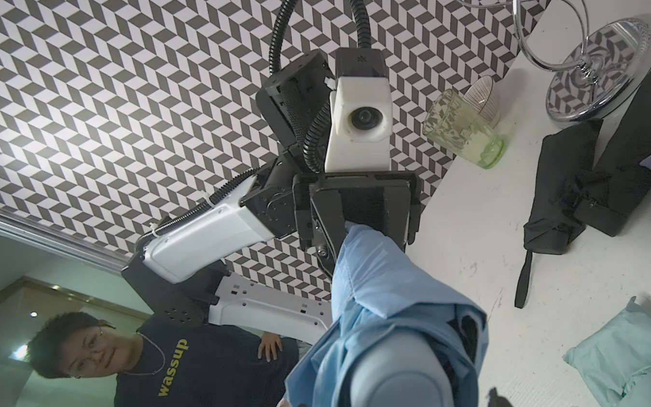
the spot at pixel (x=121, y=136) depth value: 0.719 metres
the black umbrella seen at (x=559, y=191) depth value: 0.353 metres
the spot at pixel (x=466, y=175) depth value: 0.623 metres
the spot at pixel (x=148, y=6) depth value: 0.640 metres
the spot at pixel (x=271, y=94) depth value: 0.310 metres
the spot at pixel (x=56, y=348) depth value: 1.011 metres
